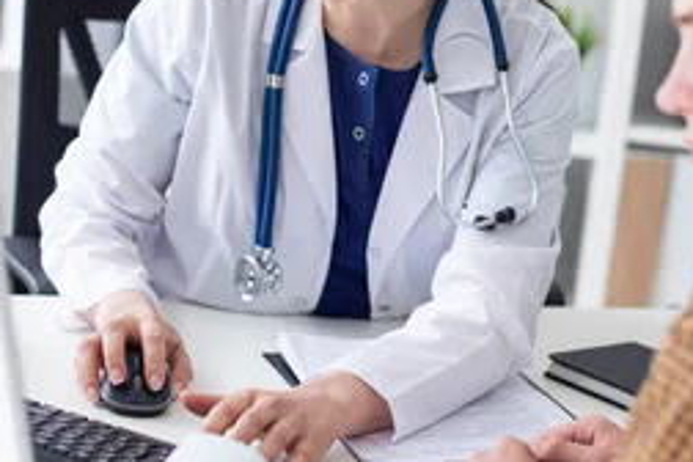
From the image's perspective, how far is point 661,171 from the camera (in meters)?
3.53

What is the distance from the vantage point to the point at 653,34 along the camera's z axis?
3.72 metres

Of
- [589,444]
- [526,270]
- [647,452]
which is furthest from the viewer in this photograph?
[526,270]

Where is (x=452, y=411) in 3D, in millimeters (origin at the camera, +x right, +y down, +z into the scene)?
(88, 150, 1698)

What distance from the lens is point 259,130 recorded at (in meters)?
2.01

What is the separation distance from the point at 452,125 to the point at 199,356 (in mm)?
379

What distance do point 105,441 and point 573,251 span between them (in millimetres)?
2284

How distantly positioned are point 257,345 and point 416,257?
0.75 feet

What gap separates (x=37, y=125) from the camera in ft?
7.72

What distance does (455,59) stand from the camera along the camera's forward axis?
6.54ft

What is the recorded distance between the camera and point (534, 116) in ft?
6.55

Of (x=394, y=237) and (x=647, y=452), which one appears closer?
(x=647, y=452)

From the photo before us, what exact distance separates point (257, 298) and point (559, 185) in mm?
318

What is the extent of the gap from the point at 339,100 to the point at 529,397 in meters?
0.42

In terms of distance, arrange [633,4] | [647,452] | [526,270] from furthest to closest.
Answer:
[633,4] > [526,270] > [647,452]

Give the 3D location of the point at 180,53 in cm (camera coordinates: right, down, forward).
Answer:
(-17, -18, 200)

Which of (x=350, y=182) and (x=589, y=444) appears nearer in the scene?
(x=589, y=444)

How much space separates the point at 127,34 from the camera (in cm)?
205

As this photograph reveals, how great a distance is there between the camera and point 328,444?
5.05 feet

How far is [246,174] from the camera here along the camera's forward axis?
6.57ft

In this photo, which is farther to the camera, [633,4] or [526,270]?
[633,4]

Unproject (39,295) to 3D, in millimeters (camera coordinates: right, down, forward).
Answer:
(-297, 63, 1944)

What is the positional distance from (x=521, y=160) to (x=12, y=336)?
966 mm
